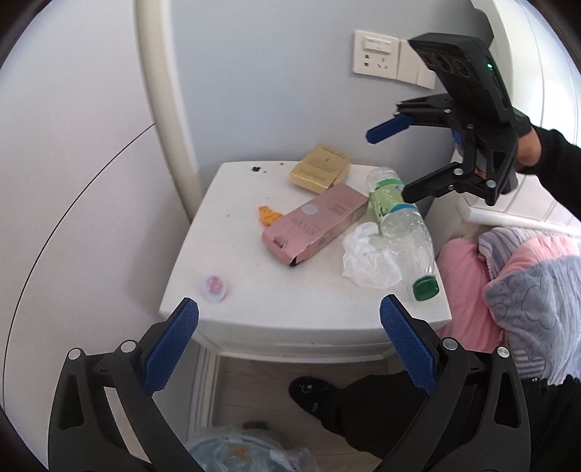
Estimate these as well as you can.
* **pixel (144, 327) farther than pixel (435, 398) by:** 12.1 in.
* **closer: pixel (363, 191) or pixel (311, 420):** Pixel (363, 191).
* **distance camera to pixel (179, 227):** 19.8 in.
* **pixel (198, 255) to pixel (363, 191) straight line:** 12.0 in.
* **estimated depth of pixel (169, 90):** 12.3 in.
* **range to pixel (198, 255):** 12.1 in.
